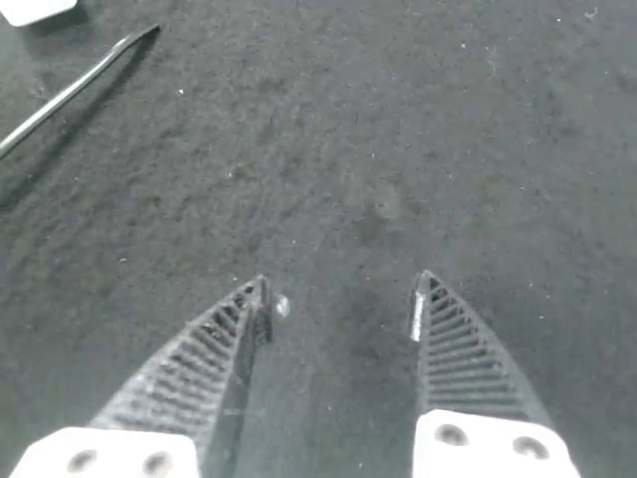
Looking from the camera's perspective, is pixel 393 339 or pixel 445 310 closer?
pixel 445 310

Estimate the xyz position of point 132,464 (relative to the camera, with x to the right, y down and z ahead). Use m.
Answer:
(-0.028, 0.036, 0.071)

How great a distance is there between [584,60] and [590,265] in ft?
0.30

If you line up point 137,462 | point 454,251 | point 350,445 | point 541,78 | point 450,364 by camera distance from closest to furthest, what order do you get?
point 137,462 < point 450,364 < point 350,445 < point 454,251 < point 541,78

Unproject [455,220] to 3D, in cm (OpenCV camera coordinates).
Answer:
(5.5, -0.5, 17.6)

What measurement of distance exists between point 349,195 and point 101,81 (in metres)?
0.12

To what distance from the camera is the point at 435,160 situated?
0.602 feet

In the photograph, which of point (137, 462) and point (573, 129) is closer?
point (137, 462)

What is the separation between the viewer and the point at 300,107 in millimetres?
191

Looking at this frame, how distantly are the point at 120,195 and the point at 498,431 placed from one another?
0.509 ft

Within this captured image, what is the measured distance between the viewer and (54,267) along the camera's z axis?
170 millimetres

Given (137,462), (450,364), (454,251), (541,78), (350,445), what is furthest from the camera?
(541,78)

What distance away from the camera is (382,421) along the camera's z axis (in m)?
0.15

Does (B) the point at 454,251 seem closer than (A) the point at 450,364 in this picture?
No

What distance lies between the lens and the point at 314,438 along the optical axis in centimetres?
15.2

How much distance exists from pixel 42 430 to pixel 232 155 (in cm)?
11.8

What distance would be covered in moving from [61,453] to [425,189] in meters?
0.15

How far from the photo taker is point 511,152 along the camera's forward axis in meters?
0.18

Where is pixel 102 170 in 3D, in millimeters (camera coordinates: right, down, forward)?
(-84, -25, 182)

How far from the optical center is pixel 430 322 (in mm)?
113

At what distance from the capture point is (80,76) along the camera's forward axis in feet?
0.64

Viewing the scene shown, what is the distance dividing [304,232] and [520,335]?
87 millimetres

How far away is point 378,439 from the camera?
5.99 inches
